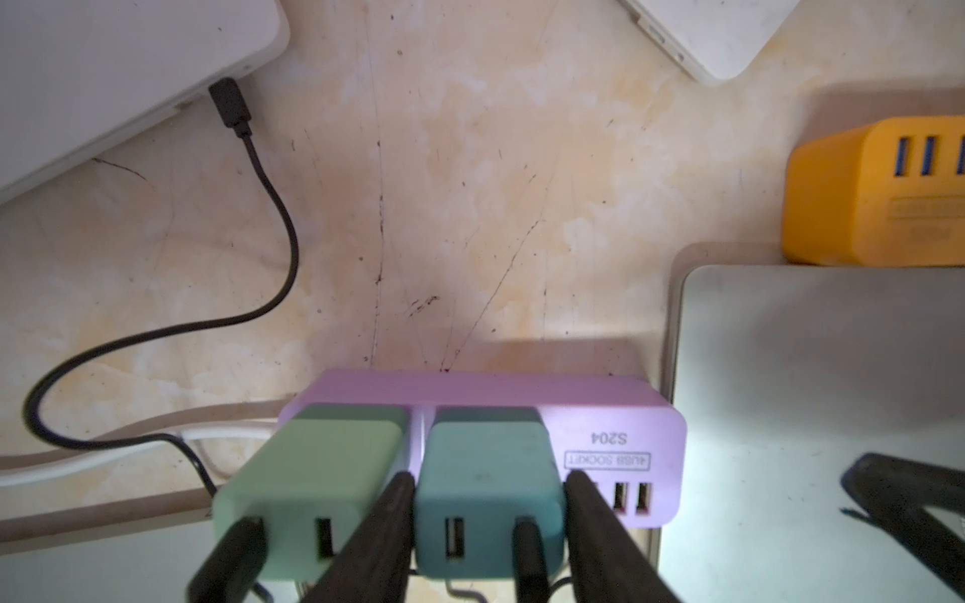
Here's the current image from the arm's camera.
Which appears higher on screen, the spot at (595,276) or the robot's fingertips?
In the image, the spot at (595,276) appears higher than the robot's fingertips.

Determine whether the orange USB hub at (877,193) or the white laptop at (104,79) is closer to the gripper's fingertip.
It would be the orange USB hub.

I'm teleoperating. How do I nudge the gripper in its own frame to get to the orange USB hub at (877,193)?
The hand-frame displacement from the fingertips to the orange USB hub at (877,193) is 139 millimetres right, 65 millimetres up and 60 millimetres forward.

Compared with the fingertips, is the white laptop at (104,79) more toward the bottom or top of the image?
The white laptop at (104,79) is closer to the top edge than the fingertips.

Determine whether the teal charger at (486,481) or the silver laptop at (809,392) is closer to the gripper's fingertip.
It would be the teal charger.

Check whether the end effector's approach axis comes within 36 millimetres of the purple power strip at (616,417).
no

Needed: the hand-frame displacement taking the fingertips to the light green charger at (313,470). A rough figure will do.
Roughly 47 millimetres left, 8 millimetres up and 0 millimetres back.

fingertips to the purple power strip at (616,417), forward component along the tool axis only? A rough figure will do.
34 millimetres or so.

